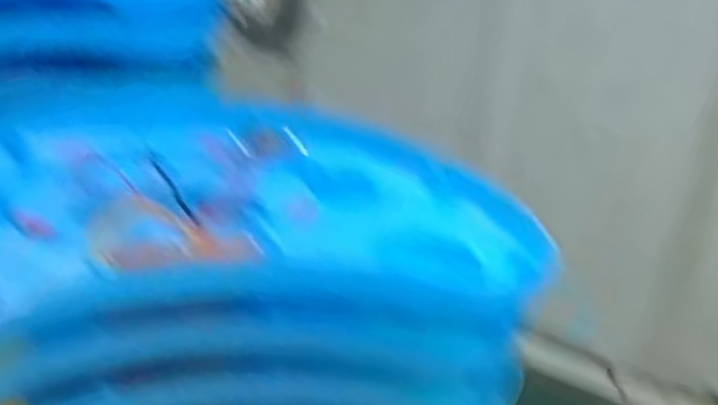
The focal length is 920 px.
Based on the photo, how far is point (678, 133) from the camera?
89.1 cm

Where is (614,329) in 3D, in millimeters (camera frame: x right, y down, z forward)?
(243, 126, 949)

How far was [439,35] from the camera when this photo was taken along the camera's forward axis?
0.979 metres

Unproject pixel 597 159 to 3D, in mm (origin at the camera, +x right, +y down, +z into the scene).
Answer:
(218, -38, 931)

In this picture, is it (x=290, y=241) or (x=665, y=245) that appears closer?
(x=290, y=241)

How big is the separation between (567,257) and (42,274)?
26.15 inches

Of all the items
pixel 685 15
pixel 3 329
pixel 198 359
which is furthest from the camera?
pixel 685 15

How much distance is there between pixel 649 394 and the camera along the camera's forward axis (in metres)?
0.929

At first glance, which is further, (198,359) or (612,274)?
(612,274)

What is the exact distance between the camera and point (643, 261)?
3.033 ft

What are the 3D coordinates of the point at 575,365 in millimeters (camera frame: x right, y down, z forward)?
(207, 161, 944)

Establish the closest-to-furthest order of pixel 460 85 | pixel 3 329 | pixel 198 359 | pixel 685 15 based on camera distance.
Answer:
pixel 3 329 → pixel 198 359 → pixel 685 15 → pixel 460 85

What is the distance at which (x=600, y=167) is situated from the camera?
930mm

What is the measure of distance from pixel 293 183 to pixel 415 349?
0.381ft

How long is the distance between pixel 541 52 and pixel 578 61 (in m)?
0.036

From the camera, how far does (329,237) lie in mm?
477

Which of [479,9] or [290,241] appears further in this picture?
[479,9]

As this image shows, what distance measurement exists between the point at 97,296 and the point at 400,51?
2.159 feet

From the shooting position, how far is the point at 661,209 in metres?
0.907

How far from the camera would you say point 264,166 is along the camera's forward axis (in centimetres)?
52.1

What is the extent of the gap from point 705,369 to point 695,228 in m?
0.139

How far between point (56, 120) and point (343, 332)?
0.221 meters

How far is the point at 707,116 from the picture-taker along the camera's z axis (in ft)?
2.871
